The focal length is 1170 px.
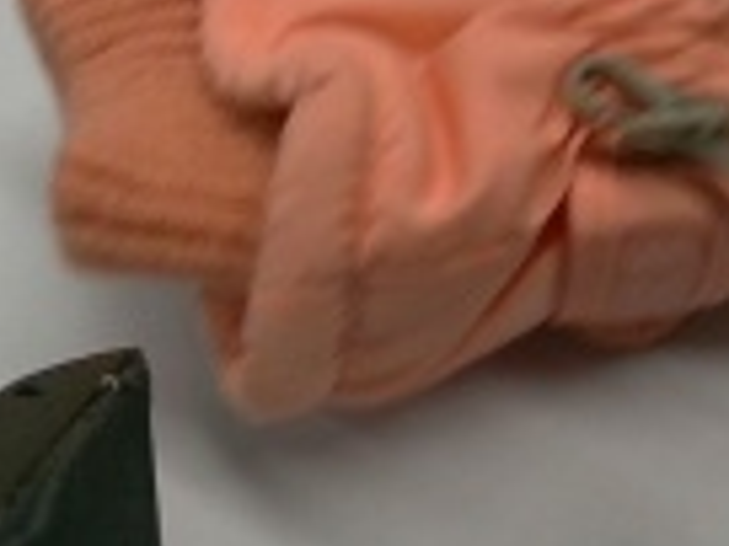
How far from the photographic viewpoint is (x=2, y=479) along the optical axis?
0.08 metres

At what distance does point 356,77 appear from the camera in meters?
0.13

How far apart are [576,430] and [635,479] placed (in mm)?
10

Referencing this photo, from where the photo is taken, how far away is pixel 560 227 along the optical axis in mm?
134

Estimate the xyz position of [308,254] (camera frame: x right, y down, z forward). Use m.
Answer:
(-0.005, -0.002, 0.124)

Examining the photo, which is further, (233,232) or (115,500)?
(233,232)

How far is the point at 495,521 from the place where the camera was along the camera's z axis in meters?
0.15

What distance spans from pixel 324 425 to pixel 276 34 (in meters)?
0.05

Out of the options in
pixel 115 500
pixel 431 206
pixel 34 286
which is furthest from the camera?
pixel 34 286

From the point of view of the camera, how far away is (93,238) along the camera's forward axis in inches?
5.41

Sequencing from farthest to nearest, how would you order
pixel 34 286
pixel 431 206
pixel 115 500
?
pixel 34 286
pixel 431 206
pixel 115 500

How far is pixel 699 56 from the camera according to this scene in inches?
5.20

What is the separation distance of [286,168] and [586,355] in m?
0.06

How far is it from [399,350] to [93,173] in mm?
40

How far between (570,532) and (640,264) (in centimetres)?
3.6

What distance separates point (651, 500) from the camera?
0.478 ft

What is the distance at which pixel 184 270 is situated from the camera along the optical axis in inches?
5.40

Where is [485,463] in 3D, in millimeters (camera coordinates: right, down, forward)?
(16, 25, 152)

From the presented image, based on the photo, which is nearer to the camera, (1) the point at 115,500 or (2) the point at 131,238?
(1) the point at 115,500

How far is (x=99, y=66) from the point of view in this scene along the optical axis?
0.15 metres

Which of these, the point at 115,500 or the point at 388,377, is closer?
the point at 115,500

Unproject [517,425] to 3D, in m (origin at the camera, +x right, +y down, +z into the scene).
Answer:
(0.021, 0.021, 0.154)

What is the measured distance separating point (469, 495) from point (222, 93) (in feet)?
0.19
